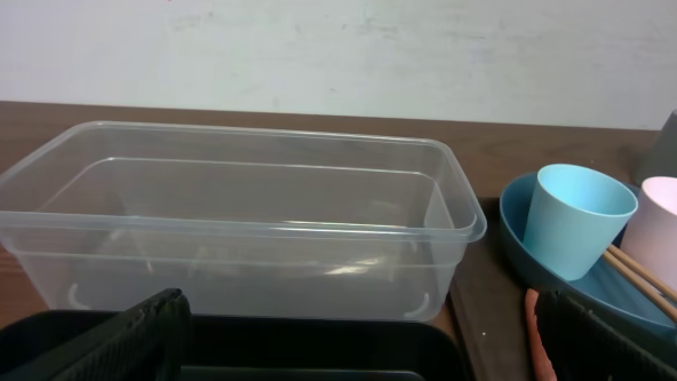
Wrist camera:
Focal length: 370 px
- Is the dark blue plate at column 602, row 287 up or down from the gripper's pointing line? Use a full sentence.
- In the gripper's frame, the vertical direction toward the dark blue plate at column 602, row 287 is down.
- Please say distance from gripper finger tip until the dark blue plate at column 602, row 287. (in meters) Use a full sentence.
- The dark blue plate sits 0.318 m from the gripper's fingertips.
